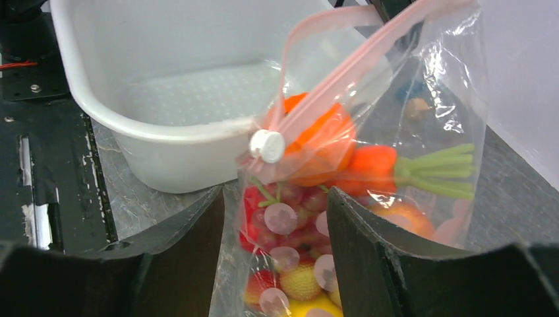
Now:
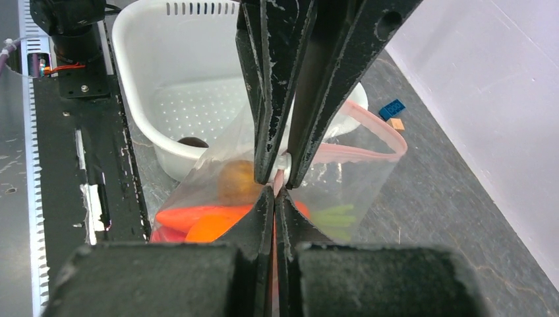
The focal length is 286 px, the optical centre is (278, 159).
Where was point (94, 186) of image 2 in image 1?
[43, 206]
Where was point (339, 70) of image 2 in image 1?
moved
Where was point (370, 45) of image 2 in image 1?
moved
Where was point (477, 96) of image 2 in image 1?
[508, 63]
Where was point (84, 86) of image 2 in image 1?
[34, 86]
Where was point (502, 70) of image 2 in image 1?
[538, 28]
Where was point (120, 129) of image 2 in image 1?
[82, 133]
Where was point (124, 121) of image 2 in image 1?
[87, 123]
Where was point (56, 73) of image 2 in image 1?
[1, 74]
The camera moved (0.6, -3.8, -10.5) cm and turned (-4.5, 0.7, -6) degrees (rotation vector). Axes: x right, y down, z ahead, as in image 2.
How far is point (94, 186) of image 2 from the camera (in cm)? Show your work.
In image 1: (43, 206)
Lens distortion: small
Without the rotation = (43, 206) rotated by (4.5, -0.7, 6) degrees = (36, 159)
Shift in x = 36 - 94 = -58 px
Pixels from centre = 36 - 278 = -242 px
Depth = (focal length × move right - pixels from centre × move ahead) / shift = (286 × 0.6 - (-242) × (-10.5)) / (-58) = (171.6 - 2541) / (-58) = -2369.4 / (-58) = 40.9 cm
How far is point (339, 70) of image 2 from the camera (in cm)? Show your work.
In image 1: it moved, so can't triangulate
Depth ≈ 10.2 cm
